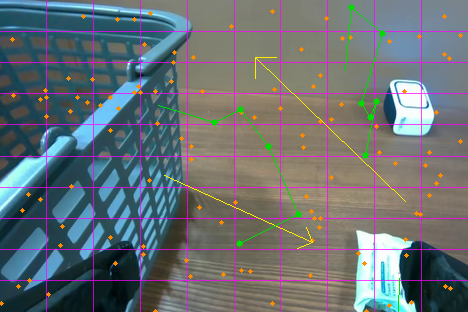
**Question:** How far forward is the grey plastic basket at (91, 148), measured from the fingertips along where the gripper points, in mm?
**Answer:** roughly 92mm

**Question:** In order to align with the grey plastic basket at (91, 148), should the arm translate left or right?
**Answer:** left

